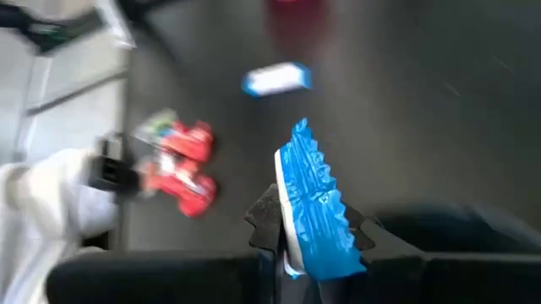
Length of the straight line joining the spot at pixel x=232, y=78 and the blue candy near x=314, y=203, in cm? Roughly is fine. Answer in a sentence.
In the real scene, the spot at pixel x=232, y=78 and the blue candy near x=314, y=203 are separated by 42 cm, point to point.
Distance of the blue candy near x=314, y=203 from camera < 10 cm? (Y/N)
Y.
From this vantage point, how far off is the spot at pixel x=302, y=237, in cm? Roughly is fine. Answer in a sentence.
The spot at pixel x=302, y=237 sits 7 cm from the camera.
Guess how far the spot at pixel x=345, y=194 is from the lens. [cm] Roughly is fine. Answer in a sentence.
Along the camera's viewing axis, the spot at pixel x=345, y=194 is 33 cm out.
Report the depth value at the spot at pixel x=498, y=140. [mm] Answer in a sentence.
The spot at pixel x=498, y=140 is at a depth of 301 mm.
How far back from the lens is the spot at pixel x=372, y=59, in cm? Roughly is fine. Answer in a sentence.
In this image, the depth of the spot at pixel x=372, y=59 is roughly 39 cm.
